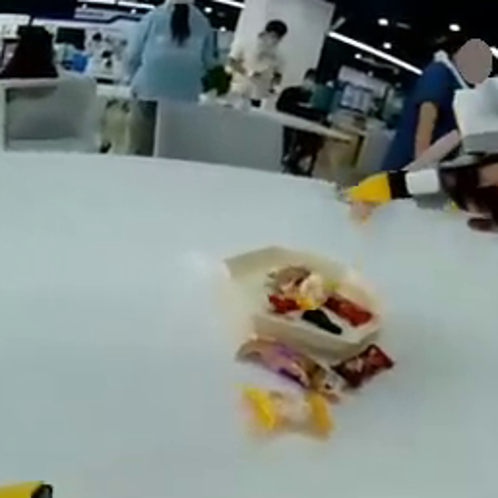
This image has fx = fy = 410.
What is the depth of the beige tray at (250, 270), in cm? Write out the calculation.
Actual size ≈ 19.4 cm
Opposite edges: (232, 280), (379, 321)
Size in pixels = √((379 - 232)² + (321 - 280)²) = 153 px
Distance from the camera = focal length · actual size / size in pixels = 410 · 19.4 / 153 = 52.0 cm
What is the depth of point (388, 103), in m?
5.54
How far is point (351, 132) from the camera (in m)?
4.42
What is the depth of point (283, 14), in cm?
481.5
